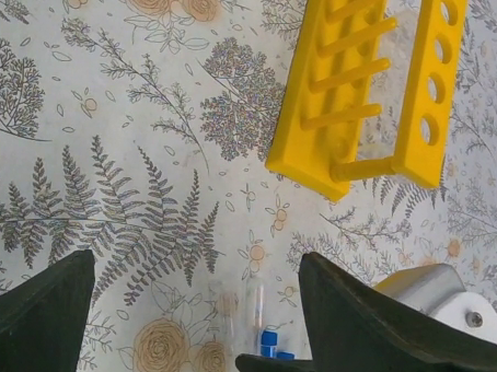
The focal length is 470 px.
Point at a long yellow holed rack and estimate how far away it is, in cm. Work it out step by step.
Location: (336, 62)
Endpoints: (296, 49), (454, 77)
Apparent span = sqrt((454 - 296)^2 + (77 - 49)^2) = 160 px
True span: about 11.7 cm
Distance = focal length * true span / apparent span = 470 * 11.7 / 160 = 34.4 cm
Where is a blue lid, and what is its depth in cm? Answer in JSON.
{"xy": [268, 336], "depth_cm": 33.4}
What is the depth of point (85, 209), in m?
0.280
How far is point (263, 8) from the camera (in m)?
0.362
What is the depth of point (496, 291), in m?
0.520
